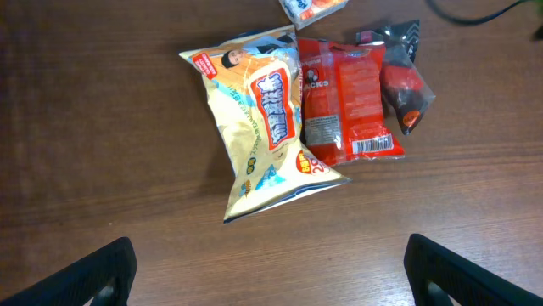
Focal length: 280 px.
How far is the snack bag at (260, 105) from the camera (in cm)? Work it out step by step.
Actual span: about 18.0 cm
Endpoints: (243, 38), (286, 201)
Apparent span = sqrt((286 - 243)^2 + (201 - 38)^2) = 169 px
Distance from the camera = focal length * actual span / apparent span = 280 * 18.0 / 169 = 29.8 cm
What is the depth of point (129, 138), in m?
0.316
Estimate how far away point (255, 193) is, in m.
0.272
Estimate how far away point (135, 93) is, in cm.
32.2
